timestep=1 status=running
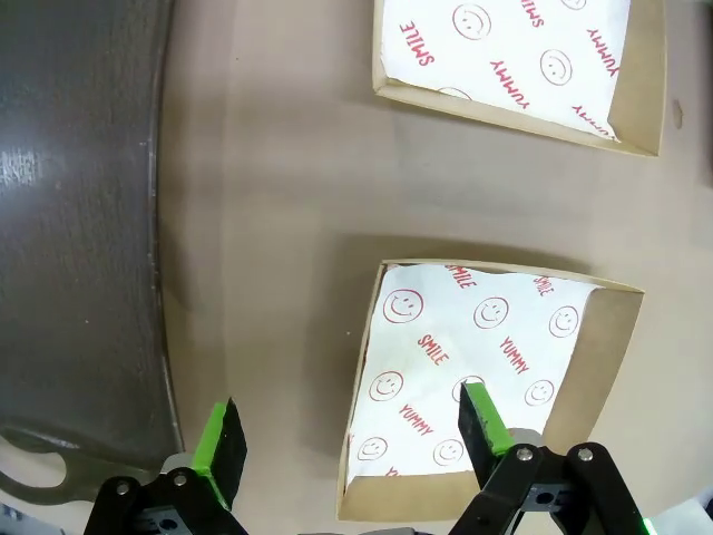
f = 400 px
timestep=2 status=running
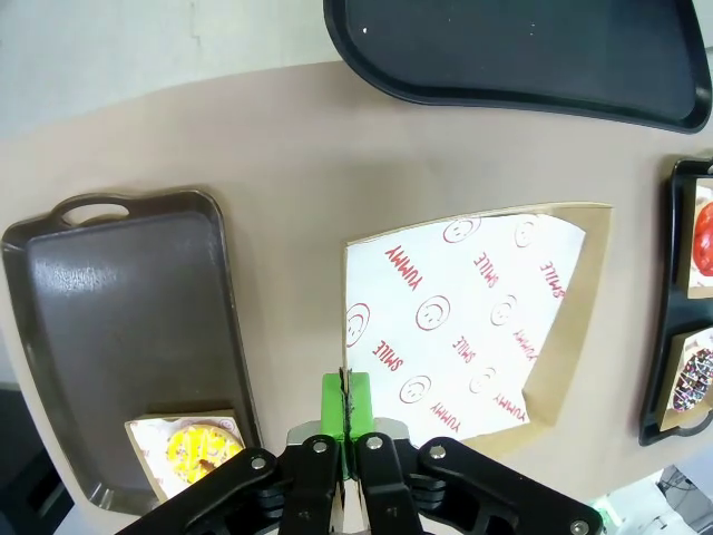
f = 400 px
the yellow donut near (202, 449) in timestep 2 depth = 37.2 cm
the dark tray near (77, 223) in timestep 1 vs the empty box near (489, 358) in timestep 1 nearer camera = The dark tray
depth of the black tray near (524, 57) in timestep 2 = 33.6 cm
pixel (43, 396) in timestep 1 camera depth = 18.0 cm
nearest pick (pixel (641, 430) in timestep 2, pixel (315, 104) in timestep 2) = Pixel (315, 104) in timestep 2
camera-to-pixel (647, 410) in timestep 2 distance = 42.0 cm
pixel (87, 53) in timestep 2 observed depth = 31.4 cm
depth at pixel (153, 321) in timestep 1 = 17.2 cm
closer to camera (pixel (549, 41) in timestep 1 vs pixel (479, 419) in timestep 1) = Pixel (479, 419) in timestep 1
